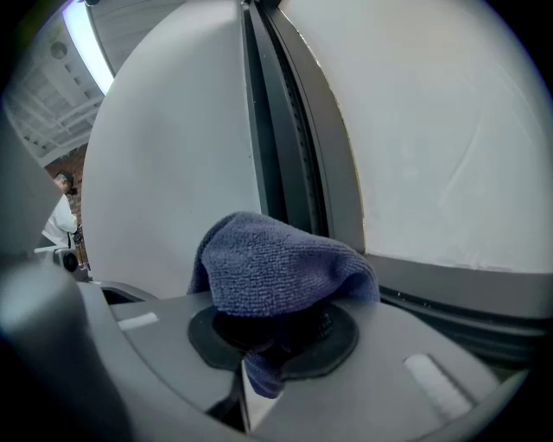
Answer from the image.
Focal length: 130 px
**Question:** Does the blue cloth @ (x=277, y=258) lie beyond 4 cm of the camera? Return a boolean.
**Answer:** true

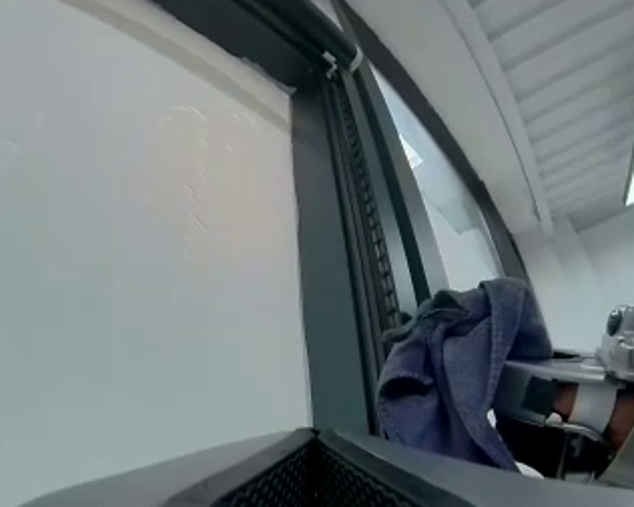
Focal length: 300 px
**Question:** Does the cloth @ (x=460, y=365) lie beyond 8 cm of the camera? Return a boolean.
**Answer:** true

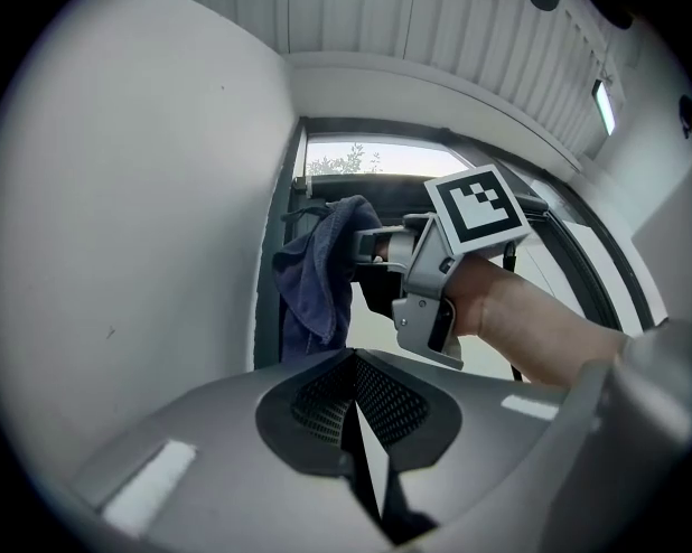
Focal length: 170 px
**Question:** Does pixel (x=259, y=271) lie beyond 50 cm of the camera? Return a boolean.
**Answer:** false

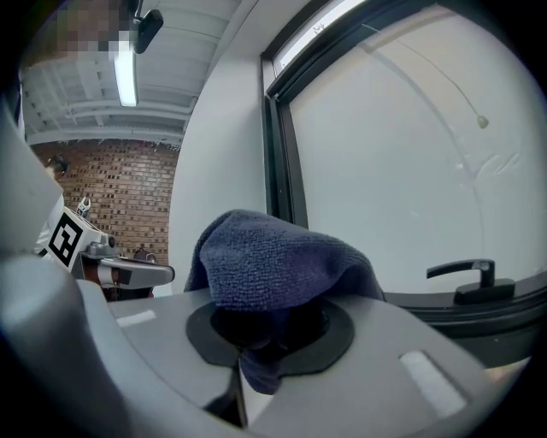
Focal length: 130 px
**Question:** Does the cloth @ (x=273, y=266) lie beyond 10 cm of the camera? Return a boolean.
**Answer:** false

